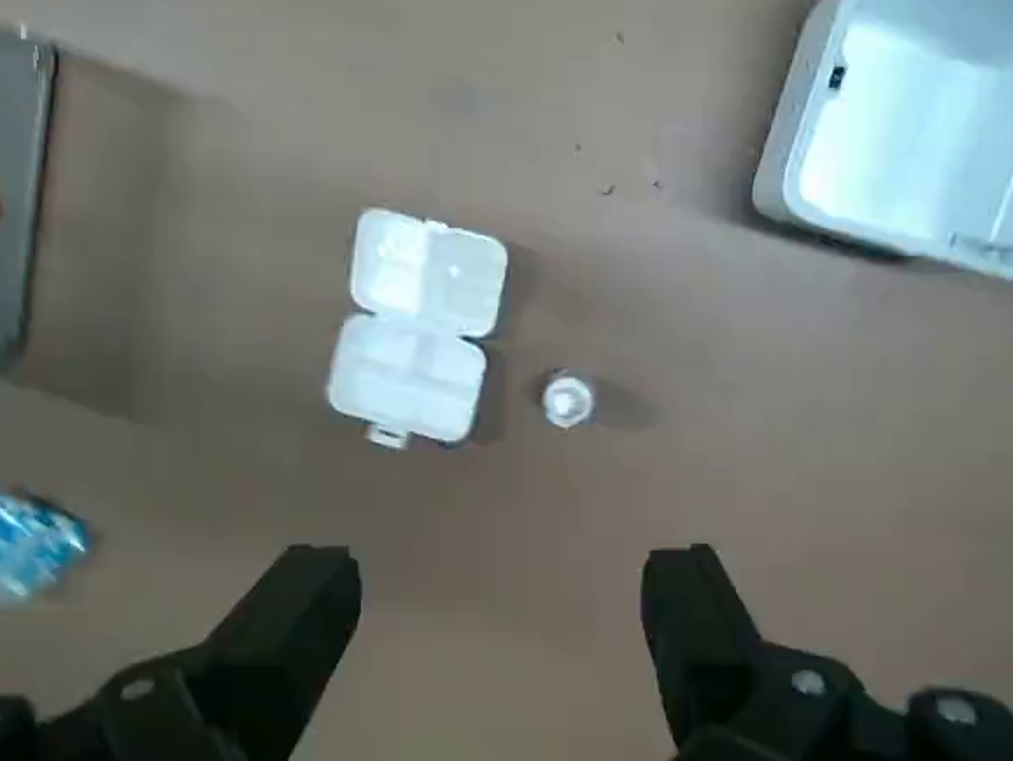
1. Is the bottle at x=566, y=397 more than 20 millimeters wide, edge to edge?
Yes.
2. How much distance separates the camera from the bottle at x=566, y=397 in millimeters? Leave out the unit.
462
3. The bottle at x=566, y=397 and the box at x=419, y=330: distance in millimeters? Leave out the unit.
123
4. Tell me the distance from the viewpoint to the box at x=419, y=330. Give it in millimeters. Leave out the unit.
500
